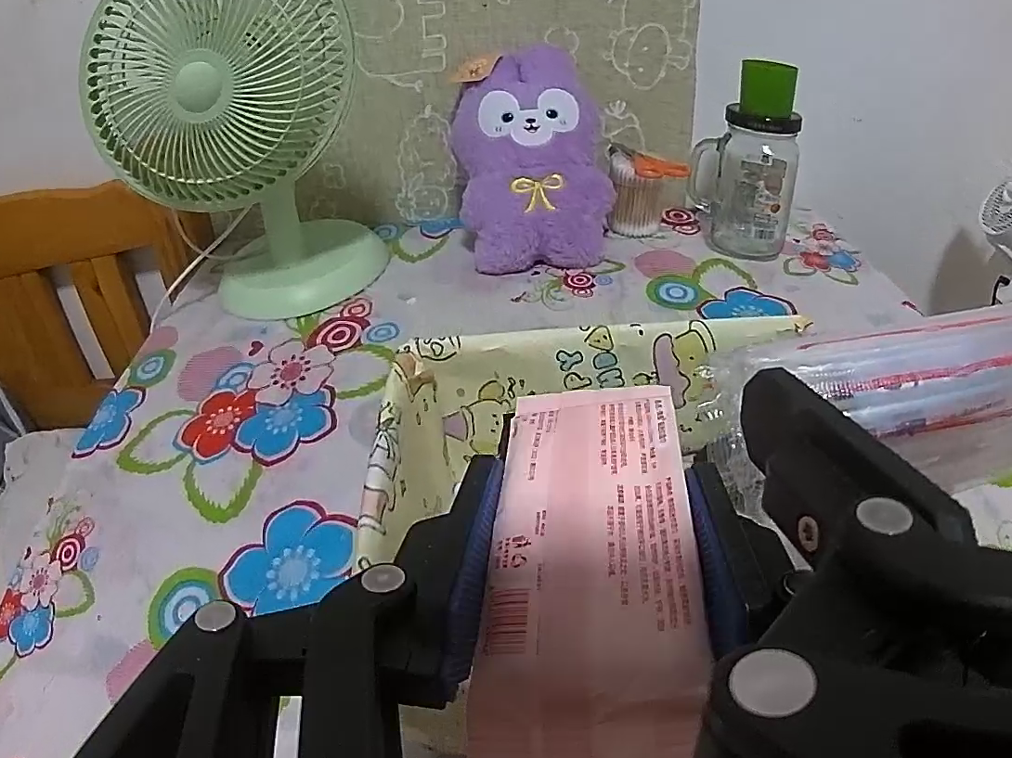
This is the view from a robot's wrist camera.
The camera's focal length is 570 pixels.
- distance camera to the green lid @ [766, 94]: 459 millimetres
- required jaw opening for the purple plush toy @ [524, 135]: 120 millimetres
- the green desk fan @ [219, 43]–the green lid @ [766, 94] distance: 434 millimetres
- the green desk fan @ [219, 43] or the purple plush toy @ [524, 135] farther away: the purple plush toy
